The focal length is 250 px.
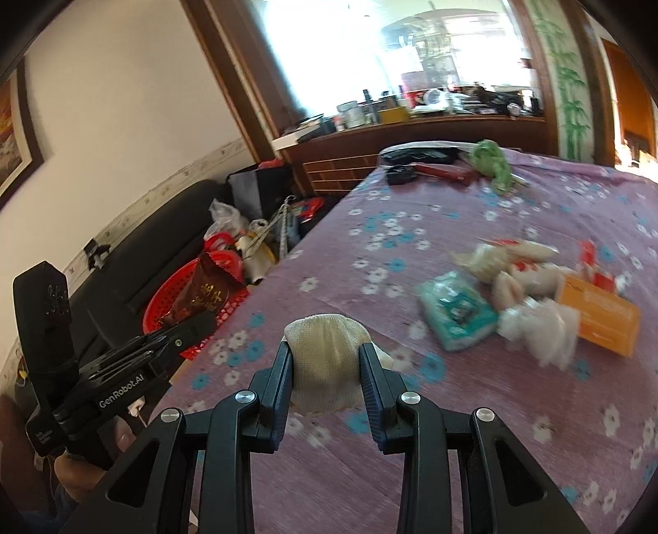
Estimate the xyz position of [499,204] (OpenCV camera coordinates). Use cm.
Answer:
(28.3, -12.8, 32.1)

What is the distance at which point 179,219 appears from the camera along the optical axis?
1106 millimetres

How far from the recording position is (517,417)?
12.5 cm

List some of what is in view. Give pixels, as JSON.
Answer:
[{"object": "carton", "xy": [601, 316]}]

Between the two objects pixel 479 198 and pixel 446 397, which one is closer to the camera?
pixel 446 397

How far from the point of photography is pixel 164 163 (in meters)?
1.14

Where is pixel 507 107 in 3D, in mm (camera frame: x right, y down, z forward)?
(544, -527, 458)

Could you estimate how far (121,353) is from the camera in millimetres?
157

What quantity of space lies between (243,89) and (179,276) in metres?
1.33

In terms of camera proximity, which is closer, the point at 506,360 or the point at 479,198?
the point at 506,360

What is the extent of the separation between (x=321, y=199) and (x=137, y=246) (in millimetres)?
927

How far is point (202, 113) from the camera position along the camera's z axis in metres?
1.19

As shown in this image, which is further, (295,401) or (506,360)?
(506,360)

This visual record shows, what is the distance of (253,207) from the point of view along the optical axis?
1.18 meters

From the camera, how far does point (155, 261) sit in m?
1.02

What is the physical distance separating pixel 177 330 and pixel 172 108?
1.61 meters

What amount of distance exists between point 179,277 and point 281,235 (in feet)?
2.04

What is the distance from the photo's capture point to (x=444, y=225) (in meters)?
0.33
